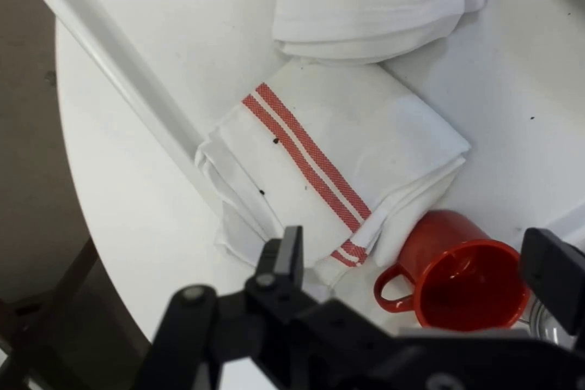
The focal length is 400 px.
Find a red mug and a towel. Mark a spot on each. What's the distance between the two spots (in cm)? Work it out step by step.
Red mug: at (459, 266), depth ≈ 37.5 cm
Towel: at (350, 31), depth ≈ 26.6 cm
Offset in the image plane ≈ 20.4 cm
Depth offset = 37.5 - 26.6 = 10.9 cm
Straight-line distance = sqrt(offset in the image plane^2 + depth offset^2) = sqrt(20.4^2 + 10.9^2) = 23.1 cm
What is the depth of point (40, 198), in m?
1.144
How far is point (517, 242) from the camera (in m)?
0.390
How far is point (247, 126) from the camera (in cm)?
33.0
